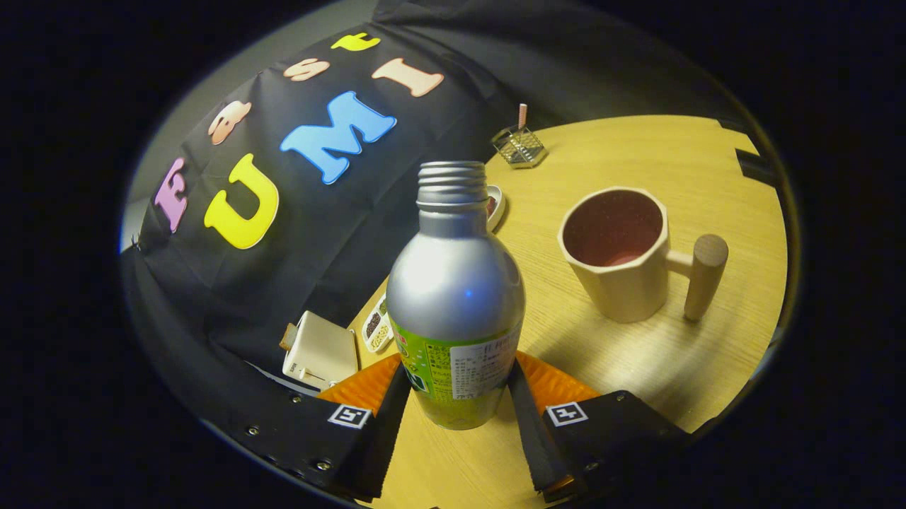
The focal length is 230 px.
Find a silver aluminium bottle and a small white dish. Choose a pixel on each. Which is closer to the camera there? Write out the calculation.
Silver aluminium bottle: at (454, 285), depth ≈ 8.2 cm
Small white dish: at (495, 191), depth ≈ 40.7 cm
Comparison: 8.2 < 40.7
Closer to the camera: silver aluminium bottle
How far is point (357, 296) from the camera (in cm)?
66.6
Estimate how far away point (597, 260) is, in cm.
17.0
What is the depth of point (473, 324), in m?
0.082
